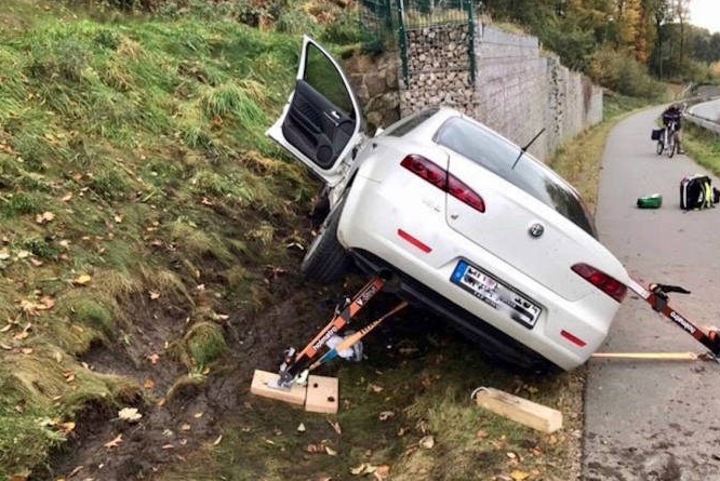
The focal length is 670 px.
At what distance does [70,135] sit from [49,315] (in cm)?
283

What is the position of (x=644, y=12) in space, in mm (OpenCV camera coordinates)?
(33507, -26829, 79002)

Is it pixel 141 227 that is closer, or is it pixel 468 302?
pixel 468 302

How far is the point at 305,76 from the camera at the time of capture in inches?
247

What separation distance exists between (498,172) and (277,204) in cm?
368

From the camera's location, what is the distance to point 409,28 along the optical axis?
983cm

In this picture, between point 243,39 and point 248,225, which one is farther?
point 243,39

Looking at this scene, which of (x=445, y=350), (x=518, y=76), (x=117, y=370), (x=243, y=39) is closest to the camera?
(x=117, y=370)

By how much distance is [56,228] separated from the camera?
17.6ft

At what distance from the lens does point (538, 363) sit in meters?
4.46

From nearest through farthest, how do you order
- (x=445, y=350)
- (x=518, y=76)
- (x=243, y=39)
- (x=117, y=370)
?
(x=117, y=370) < (x=445, y=350) < (x=243, y=39) < (x=518, y=76)

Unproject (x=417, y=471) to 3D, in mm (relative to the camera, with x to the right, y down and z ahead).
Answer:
(324, 1297, 3785)

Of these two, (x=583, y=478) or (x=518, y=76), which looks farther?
(x=518, y=76)

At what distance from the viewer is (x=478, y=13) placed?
11.5 metres

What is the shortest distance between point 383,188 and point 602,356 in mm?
2388

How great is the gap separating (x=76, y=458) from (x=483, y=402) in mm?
2467

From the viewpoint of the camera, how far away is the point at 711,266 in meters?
7.78

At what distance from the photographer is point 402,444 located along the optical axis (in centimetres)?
419

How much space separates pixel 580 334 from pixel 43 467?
318 centimetres

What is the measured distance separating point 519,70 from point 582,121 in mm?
21587

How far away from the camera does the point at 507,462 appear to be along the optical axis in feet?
12.6

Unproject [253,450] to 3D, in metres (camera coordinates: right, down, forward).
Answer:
(-0.64, 1.26, 4.08)

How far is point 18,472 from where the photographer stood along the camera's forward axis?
3.40 m
